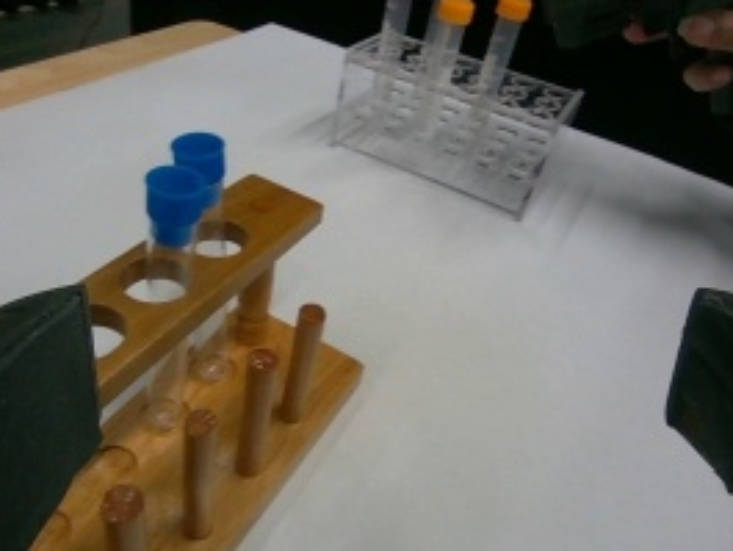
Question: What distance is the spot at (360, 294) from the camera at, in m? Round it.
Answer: 0.33 m

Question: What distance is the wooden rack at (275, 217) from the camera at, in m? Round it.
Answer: 0.22 m

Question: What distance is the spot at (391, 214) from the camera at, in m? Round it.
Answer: 0.40 m

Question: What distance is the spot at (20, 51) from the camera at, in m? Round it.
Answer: 1.93 m

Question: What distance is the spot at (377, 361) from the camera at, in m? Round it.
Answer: 0.29 m

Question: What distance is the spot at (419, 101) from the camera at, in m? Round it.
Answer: 0.46 m

